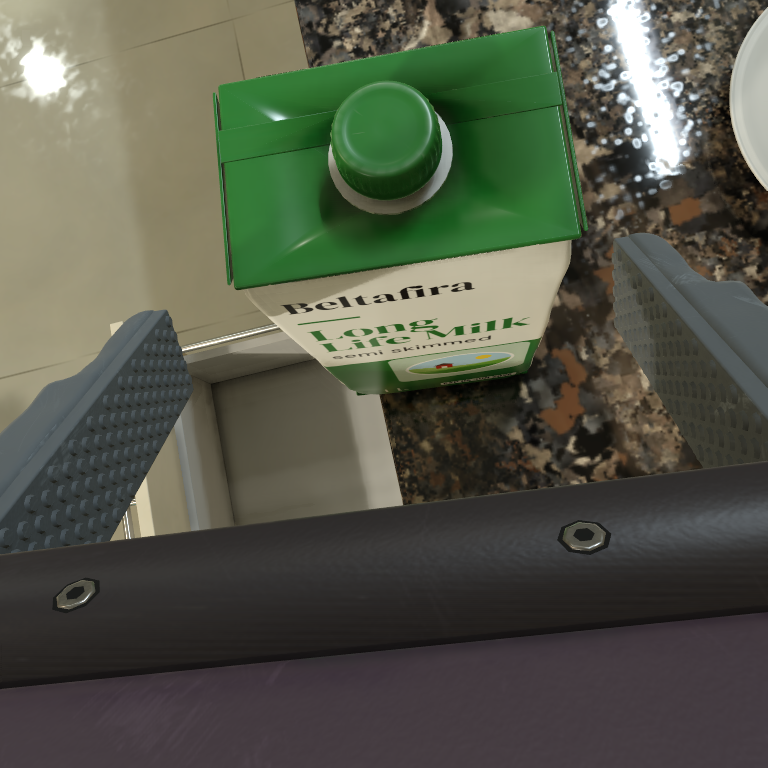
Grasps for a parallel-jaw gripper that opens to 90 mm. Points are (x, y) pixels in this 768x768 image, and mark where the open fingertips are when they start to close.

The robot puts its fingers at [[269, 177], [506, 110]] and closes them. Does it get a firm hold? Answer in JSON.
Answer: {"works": true}

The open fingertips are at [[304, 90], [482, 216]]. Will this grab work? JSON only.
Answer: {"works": true}

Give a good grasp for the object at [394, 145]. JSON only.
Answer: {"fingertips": [[294, 181], [485, 126]]}

